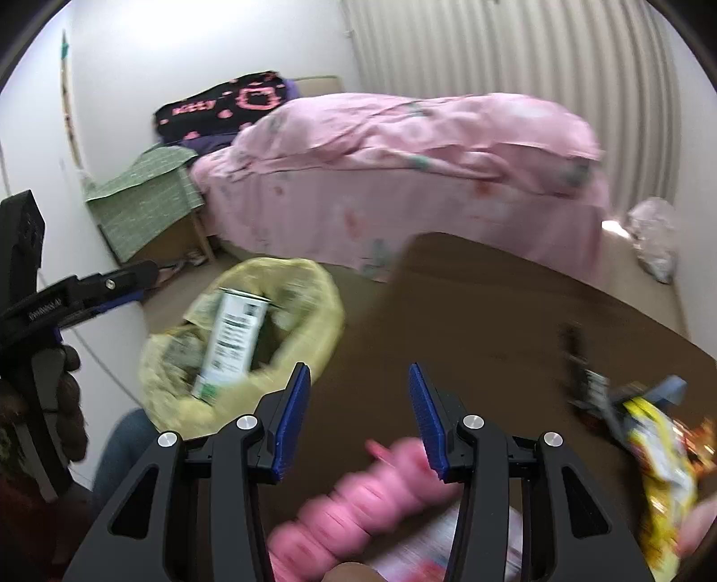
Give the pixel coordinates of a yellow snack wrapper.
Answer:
[658, 452]

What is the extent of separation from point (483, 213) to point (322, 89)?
2293mm

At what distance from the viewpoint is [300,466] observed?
0.154 meters

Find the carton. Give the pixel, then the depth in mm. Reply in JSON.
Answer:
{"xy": [233, 340], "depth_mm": 301}

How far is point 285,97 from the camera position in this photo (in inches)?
63.80

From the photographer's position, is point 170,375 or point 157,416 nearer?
point 157,416

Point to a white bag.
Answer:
(654, 237)

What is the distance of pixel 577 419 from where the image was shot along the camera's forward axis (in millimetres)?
153

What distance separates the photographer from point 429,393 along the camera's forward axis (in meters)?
0.092

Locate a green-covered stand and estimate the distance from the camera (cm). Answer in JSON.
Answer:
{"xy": [148, 197], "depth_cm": 110.2}

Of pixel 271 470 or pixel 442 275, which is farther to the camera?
pixel 442 275

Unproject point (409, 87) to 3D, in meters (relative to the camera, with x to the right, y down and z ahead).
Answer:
(0.436, -1.863, 1.860)

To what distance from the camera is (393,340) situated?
0.231 metres

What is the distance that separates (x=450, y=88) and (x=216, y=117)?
5.839 ft

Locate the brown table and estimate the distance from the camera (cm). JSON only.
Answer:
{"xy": [493, 313], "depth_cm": 24.8}

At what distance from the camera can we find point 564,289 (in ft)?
0.861

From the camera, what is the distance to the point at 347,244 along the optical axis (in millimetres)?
662

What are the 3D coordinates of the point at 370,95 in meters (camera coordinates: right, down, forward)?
(0.030, -0.535, 0.577)

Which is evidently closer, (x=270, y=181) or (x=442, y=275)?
(x=442, y=275)

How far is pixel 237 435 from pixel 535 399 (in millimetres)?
208

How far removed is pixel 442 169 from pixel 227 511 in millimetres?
452

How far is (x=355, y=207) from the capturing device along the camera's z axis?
1.881 ft
